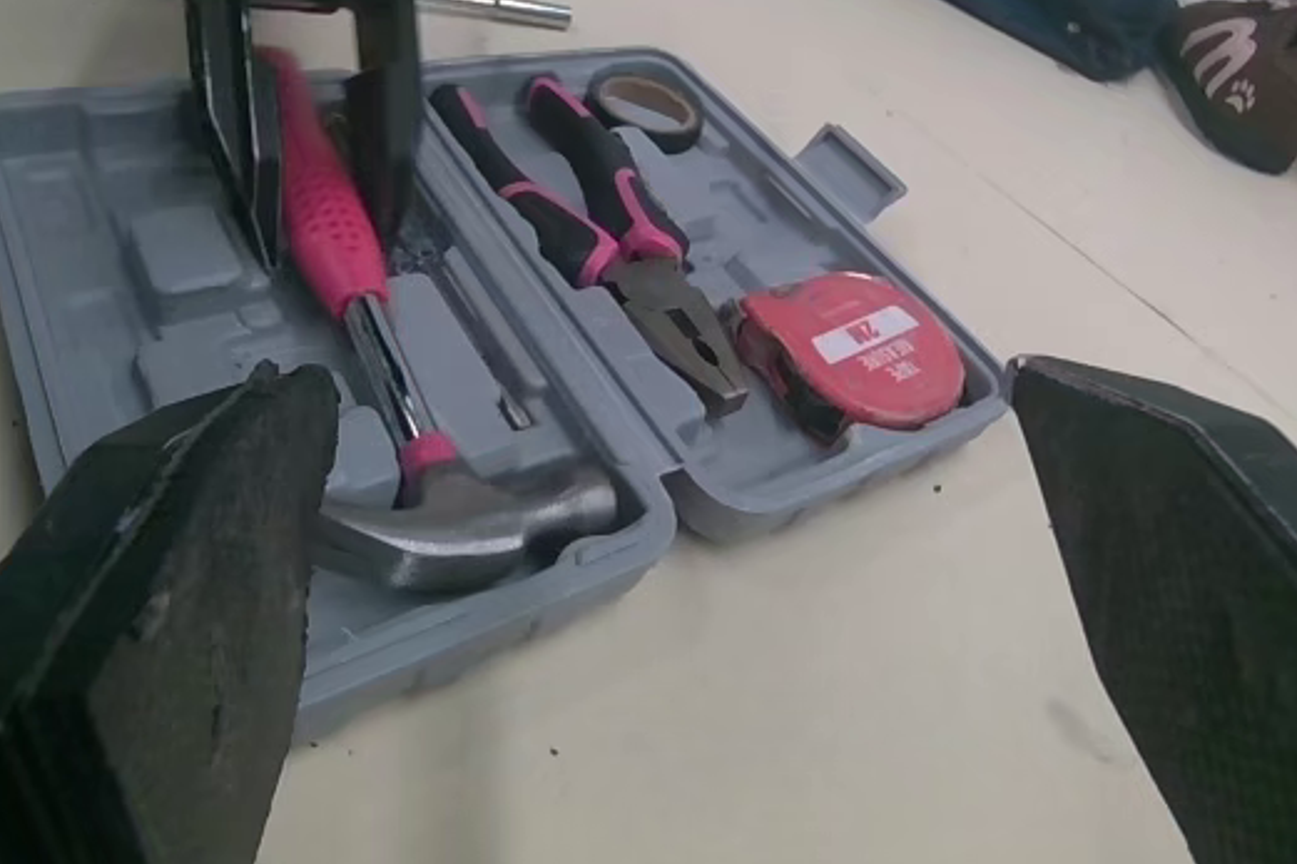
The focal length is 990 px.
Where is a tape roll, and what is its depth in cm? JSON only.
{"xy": [663, 110], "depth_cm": 38.1}
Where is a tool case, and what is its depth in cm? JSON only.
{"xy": [138, 300], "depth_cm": 24.4}
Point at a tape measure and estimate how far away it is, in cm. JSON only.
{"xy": [850, 349], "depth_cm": 28.0}
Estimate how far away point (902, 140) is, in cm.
44.3
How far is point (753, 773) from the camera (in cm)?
20.7
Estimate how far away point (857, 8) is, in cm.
54.9
